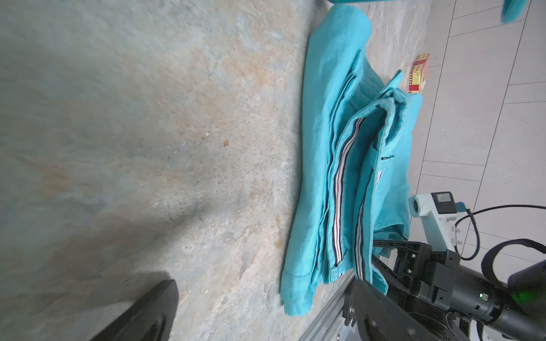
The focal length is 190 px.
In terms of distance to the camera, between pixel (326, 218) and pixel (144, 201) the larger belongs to pixel (326, 218).
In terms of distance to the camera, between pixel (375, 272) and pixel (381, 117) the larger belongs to pixel (375, 272).
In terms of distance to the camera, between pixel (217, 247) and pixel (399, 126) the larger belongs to pixel (399, 126).
